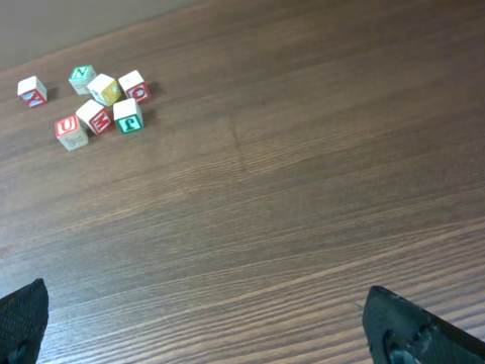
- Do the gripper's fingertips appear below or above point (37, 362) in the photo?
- above
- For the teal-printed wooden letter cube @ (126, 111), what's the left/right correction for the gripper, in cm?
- left 10.4 centimeters
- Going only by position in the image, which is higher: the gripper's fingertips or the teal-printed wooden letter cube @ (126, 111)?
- the teal-printed wooden letter cube @ (126, 111)
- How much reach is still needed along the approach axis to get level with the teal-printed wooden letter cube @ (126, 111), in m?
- 0.345 meters
